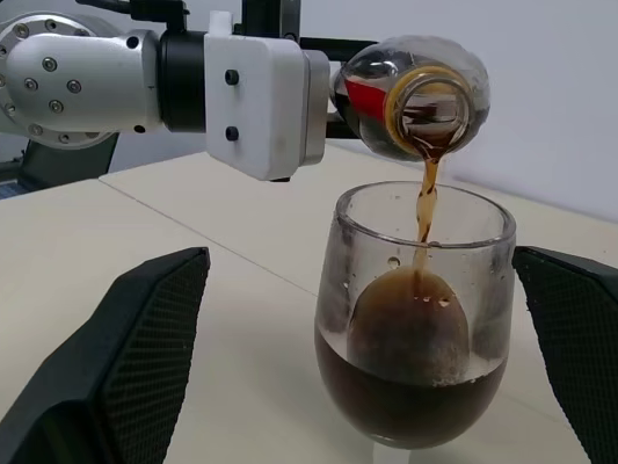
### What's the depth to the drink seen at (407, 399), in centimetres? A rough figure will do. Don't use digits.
fifteen centimetres

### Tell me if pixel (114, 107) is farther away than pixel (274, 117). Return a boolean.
true

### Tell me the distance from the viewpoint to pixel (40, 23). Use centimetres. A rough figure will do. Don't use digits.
eighteen centimetres

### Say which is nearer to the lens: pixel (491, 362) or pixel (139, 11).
pixel (491, 362)

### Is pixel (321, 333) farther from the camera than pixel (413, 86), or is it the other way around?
pixel (321, 333)

